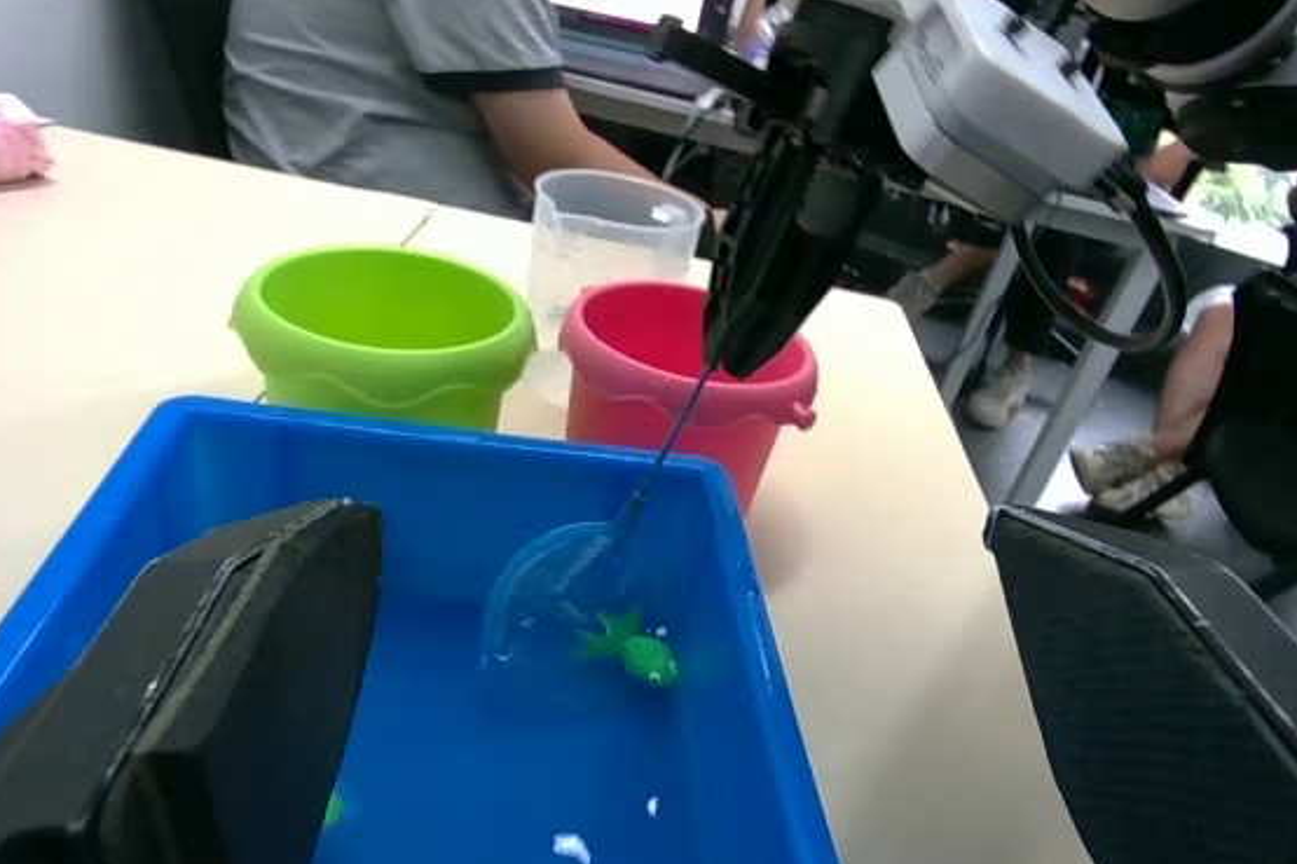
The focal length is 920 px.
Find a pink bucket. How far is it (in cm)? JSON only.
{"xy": [619, 406], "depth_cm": 33.5}
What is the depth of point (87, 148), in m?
0.720
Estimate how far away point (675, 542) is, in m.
0.317
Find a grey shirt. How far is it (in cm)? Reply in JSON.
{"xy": [368, 24], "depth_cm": 89.7}
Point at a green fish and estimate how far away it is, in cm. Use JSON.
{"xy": [649, 659], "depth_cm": 31.4}
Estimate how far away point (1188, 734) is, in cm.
6.7
